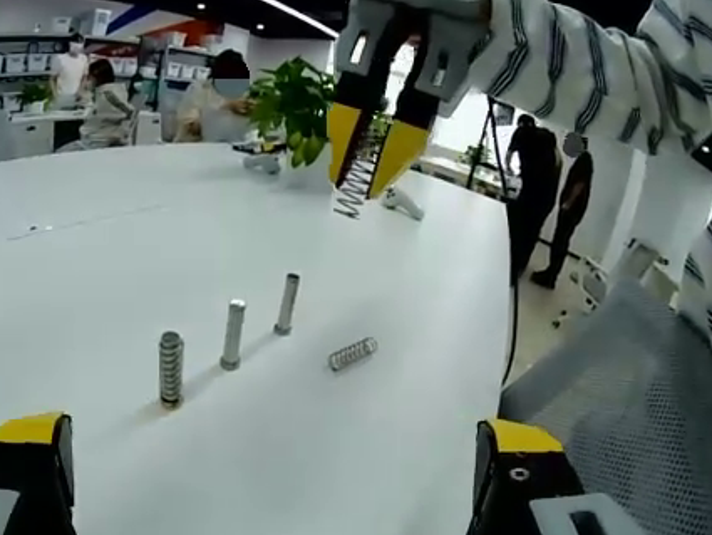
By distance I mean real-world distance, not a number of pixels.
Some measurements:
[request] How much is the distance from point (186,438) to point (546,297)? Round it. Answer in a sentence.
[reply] That's roughly 354 centimetres.
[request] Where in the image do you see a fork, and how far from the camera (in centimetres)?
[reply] I can't tell, because I don't see any fork.
